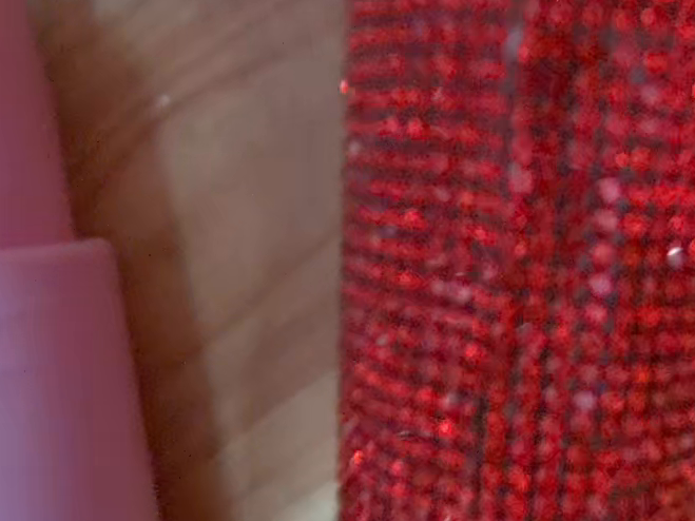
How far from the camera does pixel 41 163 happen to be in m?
0.10

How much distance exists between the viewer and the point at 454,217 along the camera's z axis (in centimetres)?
6.1

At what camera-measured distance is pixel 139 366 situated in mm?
118

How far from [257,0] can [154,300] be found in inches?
1.68

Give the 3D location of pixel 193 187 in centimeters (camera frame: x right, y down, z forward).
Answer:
(-2.0, -0.9, 10.8)

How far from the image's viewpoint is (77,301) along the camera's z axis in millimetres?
99

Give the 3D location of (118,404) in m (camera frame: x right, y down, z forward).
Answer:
(-0.029, 0.018, 0.103)

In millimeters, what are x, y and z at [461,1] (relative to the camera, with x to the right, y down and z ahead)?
(10, -20, 60)

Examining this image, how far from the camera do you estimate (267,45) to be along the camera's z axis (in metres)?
0.10

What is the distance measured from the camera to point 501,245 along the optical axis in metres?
0.06

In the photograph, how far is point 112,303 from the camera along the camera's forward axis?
4.12 inches

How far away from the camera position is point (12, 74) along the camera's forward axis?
0.331 ft

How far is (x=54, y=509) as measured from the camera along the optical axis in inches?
3.80
